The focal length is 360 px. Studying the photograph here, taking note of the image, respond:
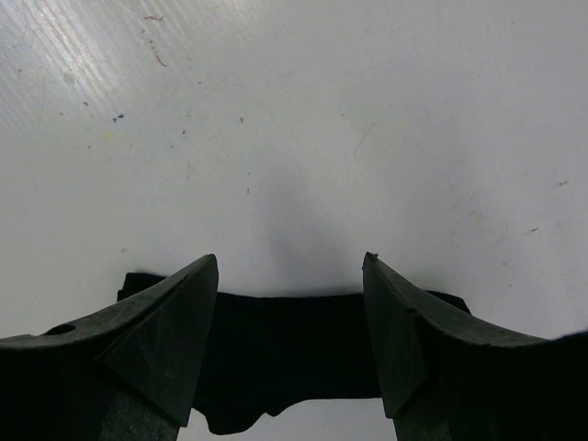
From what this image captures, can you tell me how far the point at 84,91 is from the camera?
180 mm

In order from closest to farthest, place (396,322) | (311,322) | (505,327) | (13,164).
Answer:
(396,322)
(13,164)
(311,322)
(505,327)

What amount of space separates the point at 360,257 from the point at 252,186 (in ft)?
0.28

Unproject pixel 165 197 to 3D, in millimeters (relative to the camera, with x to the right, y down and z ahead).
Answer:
(-76, -12, 203)

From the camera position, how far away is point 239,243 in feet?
0.72

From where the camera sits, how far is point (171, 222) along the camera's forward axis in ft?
0.68

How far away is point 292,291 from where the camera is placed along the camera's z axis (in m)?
0.23

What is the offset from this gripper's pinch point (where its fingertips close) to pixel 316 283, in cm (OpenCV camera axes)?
(1.5, 2.4, 8.7)

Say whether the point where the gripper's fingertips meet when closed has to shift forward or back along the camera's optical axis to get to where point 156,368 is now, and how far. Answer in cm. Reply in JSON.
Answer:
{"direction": "back", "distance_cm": 6.1}

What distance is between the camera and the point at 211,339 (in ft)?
0.74

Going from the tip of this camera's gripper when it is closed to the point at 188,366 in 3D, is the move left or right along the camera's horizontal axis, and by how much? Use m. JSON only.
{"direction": "left", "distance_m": 0.029}

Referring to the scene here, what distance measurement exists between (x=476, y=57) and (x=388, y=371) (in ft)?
0.61

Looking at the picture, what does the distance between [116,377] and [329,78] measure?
0.17m

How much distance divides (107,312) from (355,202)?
0.526ft

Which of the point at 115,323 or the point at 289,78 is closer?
the point at 115,323

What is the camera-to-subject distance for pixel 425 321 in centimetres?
8.0

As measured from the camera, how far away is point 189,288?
11.3cm

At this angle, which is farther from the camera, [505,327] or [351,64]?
[505,327]

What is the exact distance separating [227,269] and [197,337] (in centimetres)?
10.5

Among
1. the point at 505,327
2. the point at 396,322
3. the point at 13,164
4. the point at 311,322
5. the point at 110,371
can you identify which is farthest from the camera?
the point at 505,327

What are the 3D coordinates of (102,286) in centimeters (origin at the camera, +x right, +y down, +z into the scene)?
(-11.8, 4.0, 21.3)

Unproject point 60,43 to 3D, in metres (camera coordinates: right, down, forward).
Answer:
(-0.116, -0.084, 0.172)

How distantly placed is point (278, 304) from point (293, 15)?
0.17m

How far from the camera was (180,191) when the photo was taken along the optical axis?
20.3cm

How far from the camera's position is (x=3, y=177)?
186 millimetres

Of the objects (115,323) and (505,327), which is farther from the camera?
(505,327)

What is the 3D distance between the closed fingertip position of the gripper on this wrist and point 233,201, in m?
0.07
